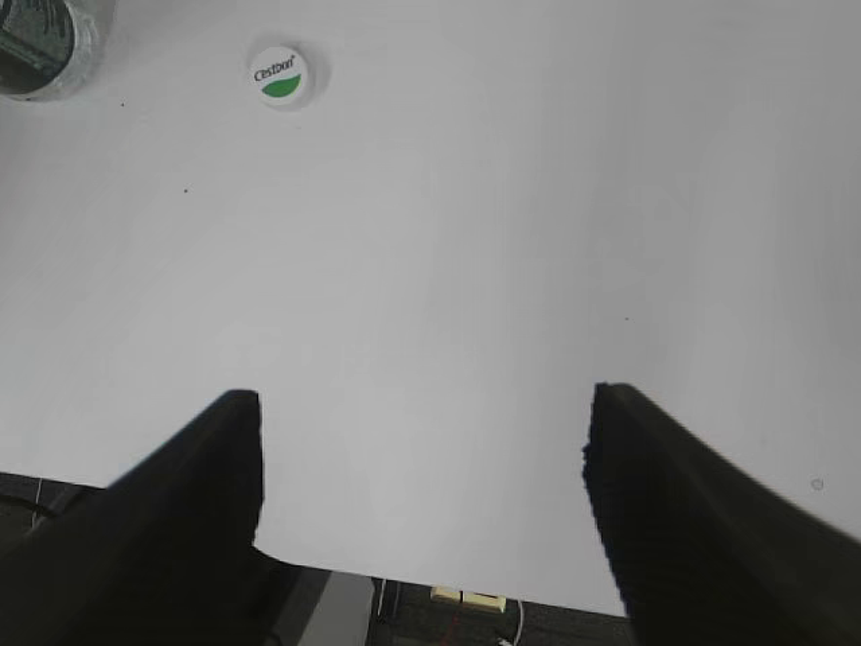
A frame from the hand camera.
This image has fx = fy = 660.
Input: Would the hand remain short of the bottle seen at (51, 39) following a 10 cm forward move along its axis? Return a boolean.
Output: True
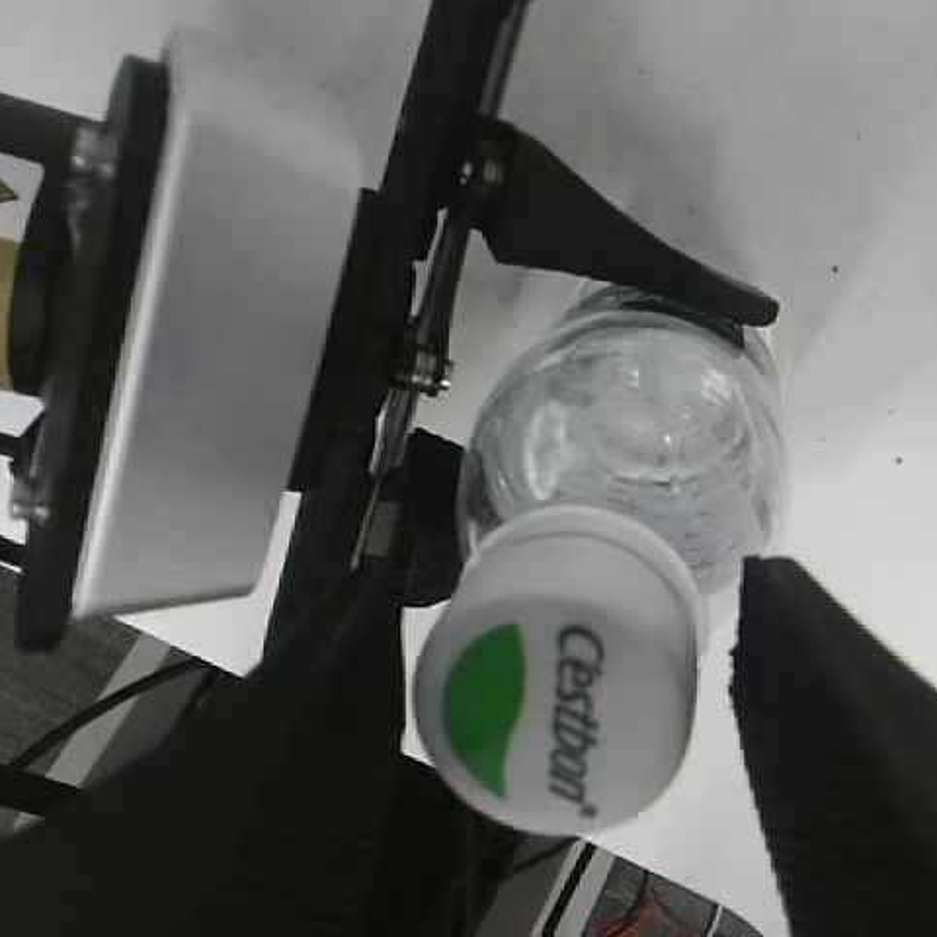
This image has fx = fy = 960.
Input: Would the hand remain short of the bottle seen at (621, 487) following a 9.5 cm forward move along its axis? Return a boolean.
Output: False
